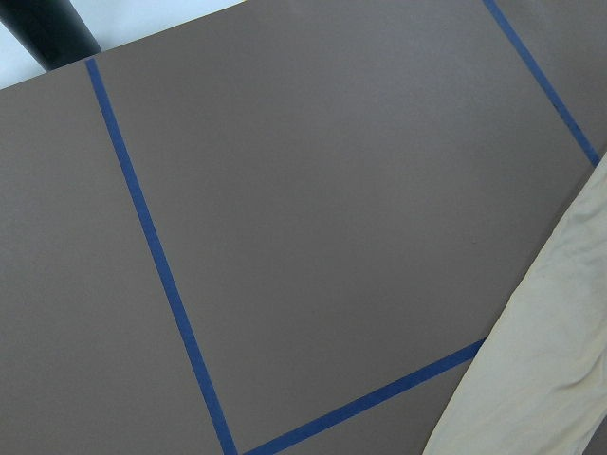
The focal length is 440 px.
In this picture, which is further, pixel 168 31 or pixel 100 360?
pixel 168 31

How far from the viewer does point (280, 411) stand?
348mm

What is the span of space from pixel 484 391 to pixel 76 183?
39.0 cm

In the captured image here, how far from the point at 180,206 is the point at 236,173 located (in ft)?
0.189

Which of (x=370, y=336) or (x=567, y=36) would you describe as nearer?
(x=370, y=336)

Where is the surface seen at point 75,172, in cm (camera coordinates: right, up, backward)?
(-20.7, 5.2, -39.9)

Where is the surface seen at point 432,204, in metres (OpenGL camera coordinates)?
(0.115, 0.023, -0.395)

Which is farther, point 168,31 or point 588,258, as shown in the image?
point 168,31

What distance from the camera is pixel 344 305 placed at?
1.216 feet

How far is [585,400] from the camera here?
13.78 inches

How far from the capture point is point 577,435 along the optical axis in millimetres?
343

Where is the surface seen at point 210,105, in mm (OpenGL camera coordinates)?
(-89, 118, -419)

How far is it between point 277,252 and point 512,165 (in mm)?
231

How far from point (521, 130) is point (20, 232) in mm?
464

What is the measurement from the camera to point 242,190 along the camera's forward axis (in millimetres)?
397

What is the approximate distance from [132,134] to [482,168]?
0.325m

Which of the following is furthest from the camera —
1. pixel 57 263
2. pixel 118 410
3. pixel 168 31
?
pixel 168 31

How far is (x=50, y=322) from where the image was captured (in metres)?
0.364

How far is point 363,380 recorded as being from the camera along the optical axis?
355 millimetres

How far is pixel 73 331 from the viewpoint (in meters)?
0.362

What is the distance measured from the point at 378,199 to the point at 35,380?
32.2 cm

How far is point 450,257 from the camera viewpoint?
382mm

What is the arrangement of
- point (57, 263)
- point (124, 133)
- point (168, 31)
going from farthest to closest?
1. point (168, 31)
2. point (124, 133)
3. point (57, 263)
